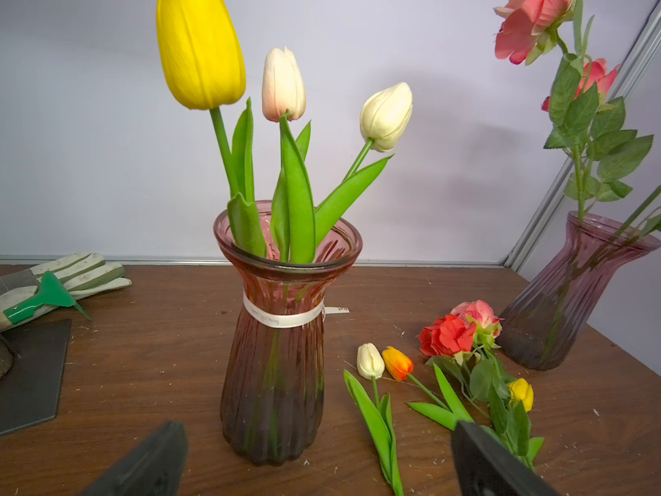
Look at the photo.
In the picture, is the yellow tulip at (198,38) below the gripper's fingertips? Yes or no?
No

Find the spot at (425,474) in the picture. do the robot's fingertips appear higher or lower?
Higher

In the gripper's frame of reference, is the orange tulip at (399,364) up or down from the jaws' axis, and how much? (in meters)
down: 0.188

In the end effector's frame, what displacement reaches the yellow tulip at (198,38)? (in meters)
left: 0.047, up: 0.114, forward: 0.075

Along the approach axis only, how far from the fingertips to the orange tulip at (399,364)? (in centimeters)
21.6

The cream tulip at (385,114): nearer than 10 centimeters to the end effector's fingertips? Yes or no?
No

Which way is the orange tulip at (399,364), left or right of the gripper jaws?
right

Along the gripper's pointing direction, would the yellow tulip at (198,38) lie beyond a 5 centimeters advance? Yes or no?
Yes

